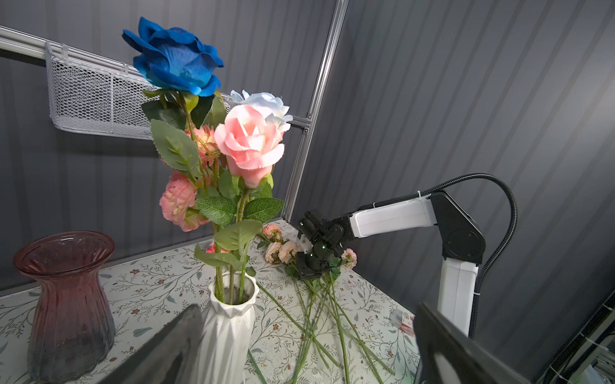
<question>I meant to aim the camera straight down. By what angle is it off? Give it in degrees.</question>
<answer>72 deg</answer>
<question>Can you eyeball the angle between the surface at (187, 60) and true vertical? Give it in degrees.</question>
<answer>19 deg</answer>
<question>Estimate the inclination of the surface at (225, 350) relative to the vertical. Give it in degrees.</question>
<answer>2 deg</answer>
